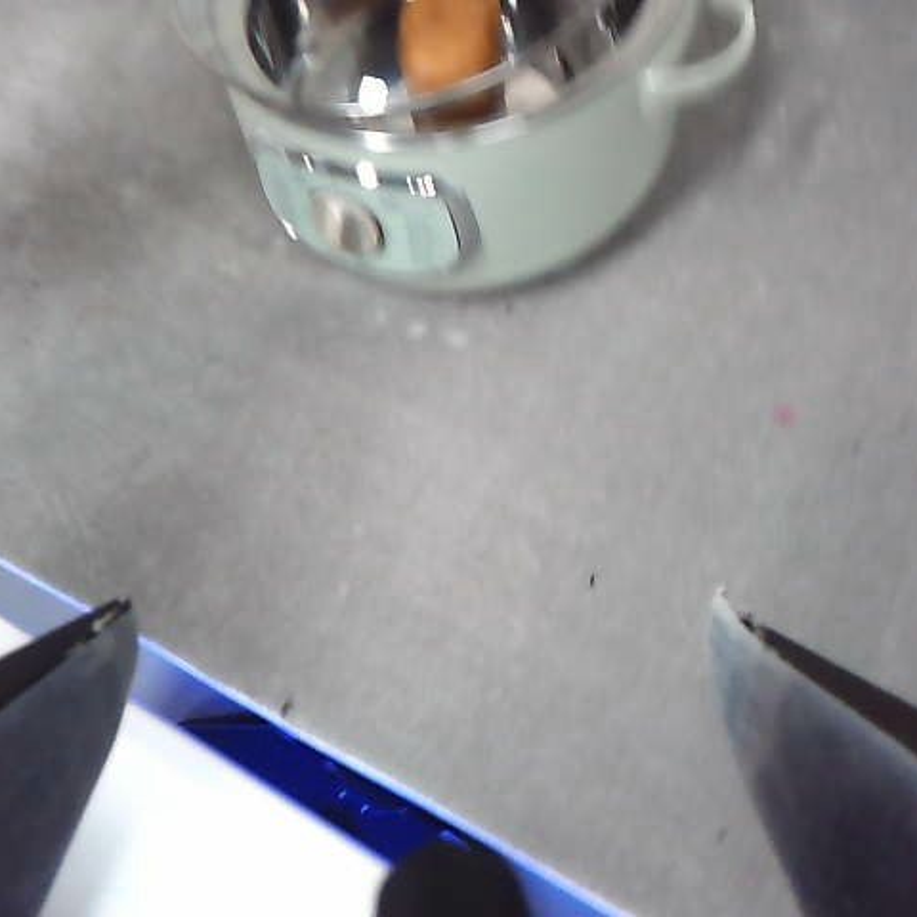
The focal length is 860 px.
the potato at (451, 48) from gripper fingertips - 0.389 metres
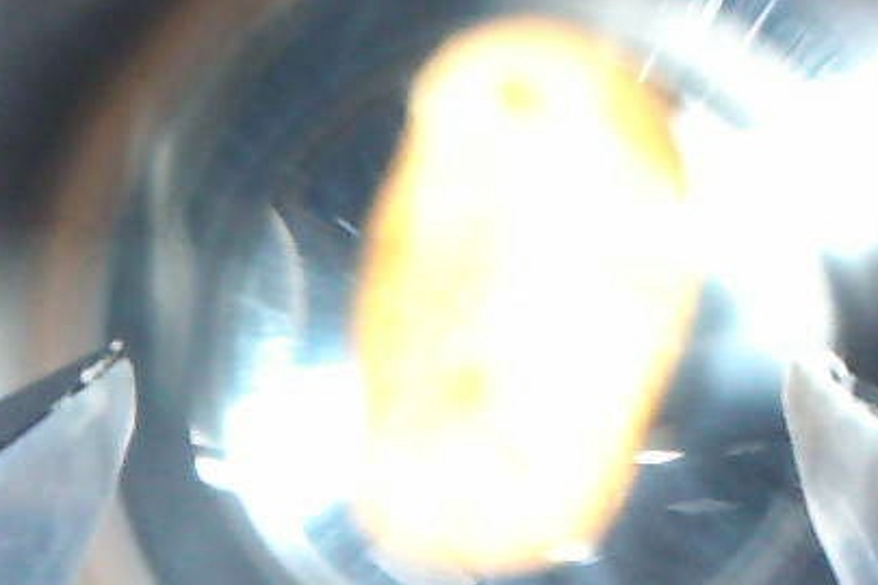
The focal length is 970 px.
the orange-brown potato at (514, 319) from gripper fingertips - 0.023 metres
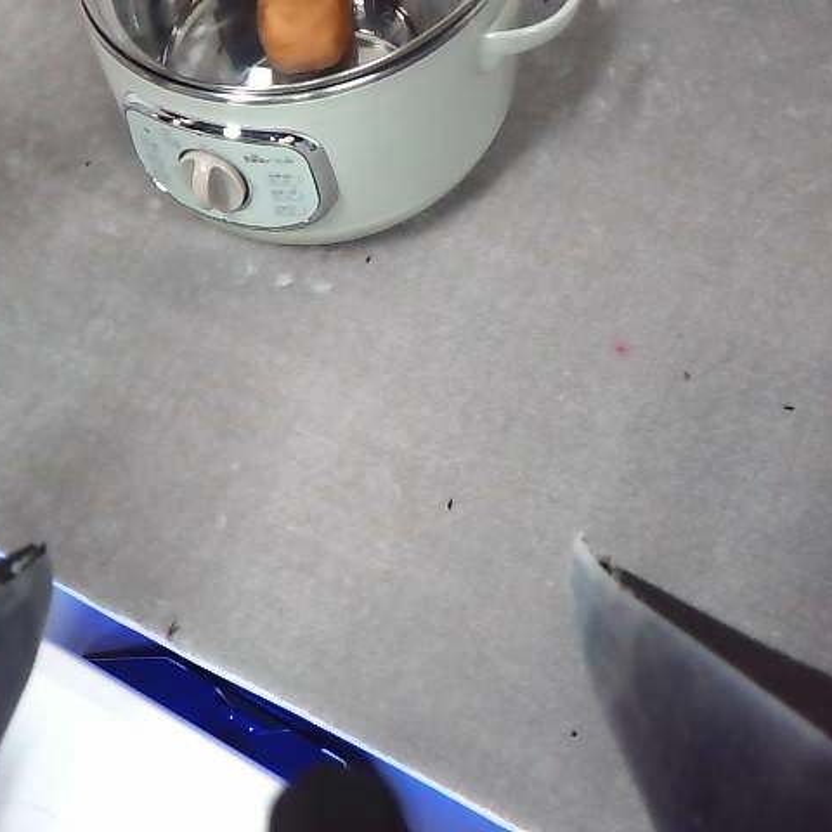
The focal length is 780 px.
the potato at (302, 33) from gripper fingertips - 0.389 metres
